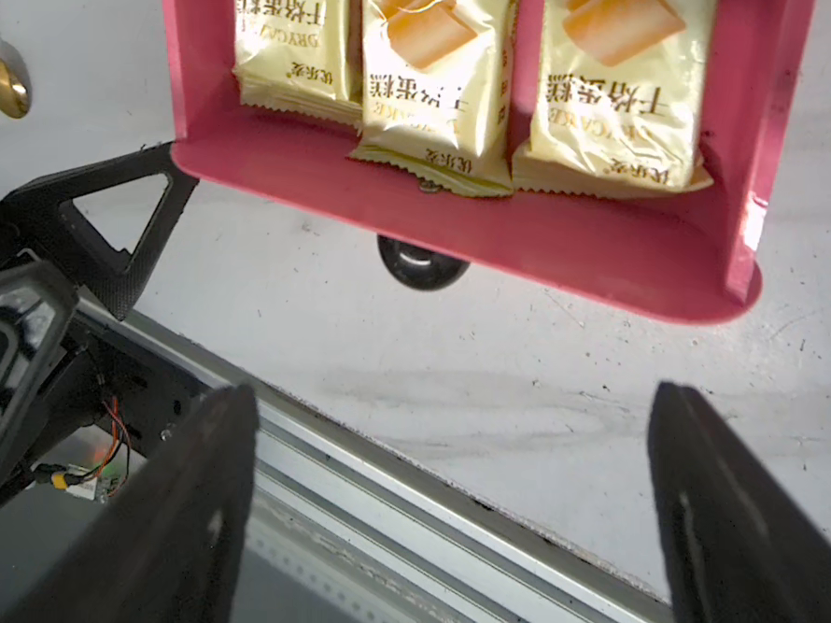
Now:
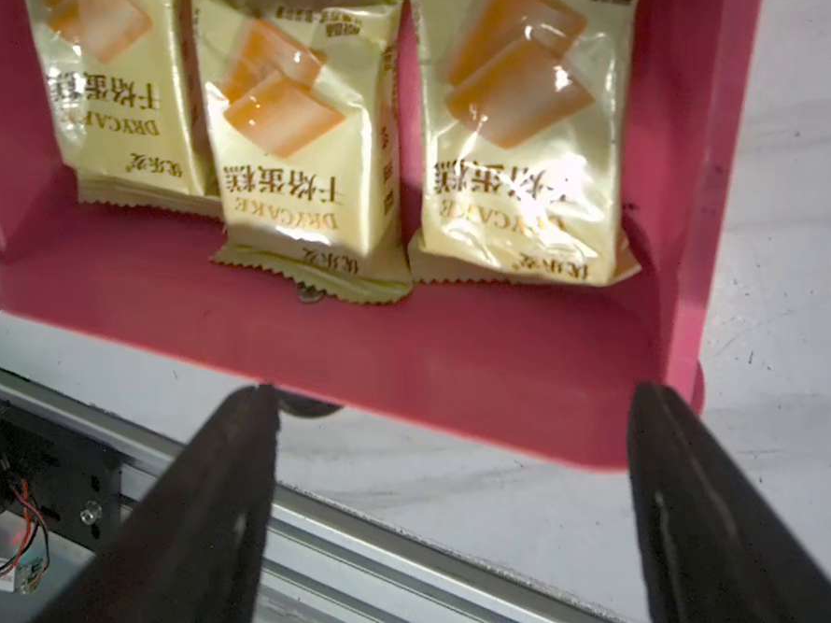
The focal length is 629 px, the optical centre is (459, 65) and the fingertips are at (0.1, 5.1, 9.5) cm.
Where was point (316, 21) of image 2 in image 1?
out of view
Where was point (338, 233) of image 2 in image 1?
[457, 136]
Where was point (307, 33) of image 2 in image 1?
out of view
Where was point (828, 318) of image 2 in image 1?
out of view
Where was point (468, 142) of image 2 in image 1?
[576, 59]
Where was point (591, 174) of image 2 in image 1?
[677, 91]
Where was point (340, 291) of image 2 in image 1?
[453, 187]
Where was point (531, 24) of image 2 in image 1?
out of view
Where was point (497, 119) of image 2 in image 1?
[603, 41]
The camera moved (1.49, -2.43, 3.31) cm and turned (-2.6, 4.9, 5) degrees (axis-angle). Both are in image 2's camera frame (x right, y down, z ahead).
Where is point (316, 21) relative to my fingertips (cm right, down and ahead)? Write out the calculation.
In image 1: out of view, so can't triangulate
Depth by eye ≈ 13.7 cm
Right of the camera = (x - centre x) · depth / focal length = (316 - 459) · 13.7 / 629 = -3.1 cm
Down from the camera = (y - centre y) · depth / focal length = (21 - 65) · 13.7 / 629 = -1.0 cm
From the fingertips = (right, down, depth) - fingertips = (-3.1, -1.0, 13.7) - (0.1, 5.1, 9.5) = (-3.2, -6.1, 4.2) cm
Between the fingers? no
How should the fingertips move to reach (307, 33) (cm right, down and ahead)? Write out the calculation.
In image 1: out of view, so can't triangulate
Depth by eye ≈ 13.8 cm
Right of the camera = (x - centre x) · depth / focal length = (307 - 459) · 13.8 / 629 = -3.3 cm
Down from the camera = (y - centre y) · depth / focal length = (33 - 65) · 13.8 / 629 = -0.7 cm
From the fingertips = (right, down, depth) - fingertips = (-3.3, -0.7, 13.8) - (0.1, 5.1, 9.5) = (-3.4, -5.8, 4.3) cm
Between the fingers? no
